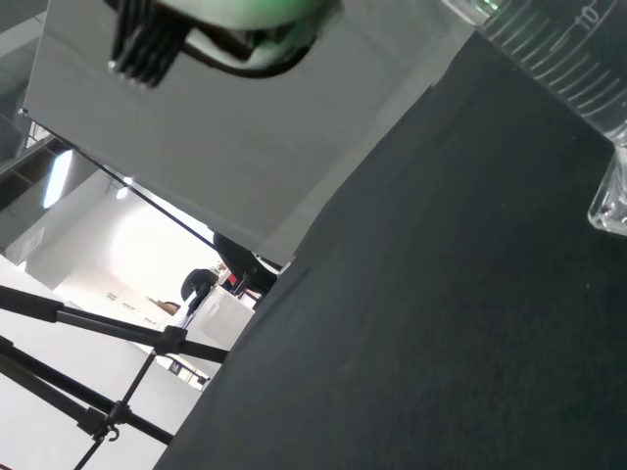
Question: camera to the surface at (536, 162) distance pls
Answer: It's roughly 24.9 cm from the lens.

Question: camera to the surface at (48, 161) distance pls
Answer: It's roughly 660.6 cm from the lens.

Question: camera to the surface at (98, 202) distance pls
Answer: It's roughly 682.6 cm from the lens.

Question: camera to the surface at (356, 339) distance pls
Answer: It's roughly 30.8 cm from the lens.

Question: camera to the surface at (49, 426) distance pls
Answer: It's roughly 213.6 cm from the lens.

